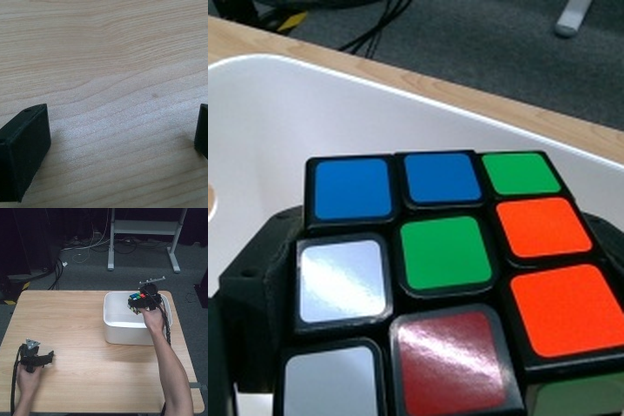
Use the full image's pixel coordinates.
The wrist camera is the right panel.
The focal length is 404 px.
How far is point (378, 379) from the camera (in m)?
0.065
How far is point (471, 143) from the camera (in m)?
0.149
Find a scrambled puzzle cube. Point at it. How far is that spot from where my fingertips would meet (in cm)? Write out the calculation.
Where the fingertips would meet: at (433, 245), depth ≈ 11.2 cm
Scrambled puzzle cube: at (445, 268), depth ≈ 7.8 cm
Ahead = object depth - fingertip depth = 7.8 - 11.2 = -3.4 cm
Right of the fingertips ≈ 0.0 cm
Down from the fingertips ≈ 0.3 cm
Total distance = sqrt(ahead^2 + right^2 + down^2) = sqrt((-3.4)^2 + 0.0^2 + 0.3^2) = 3.4 cm
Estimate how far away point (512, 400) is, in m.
0.062
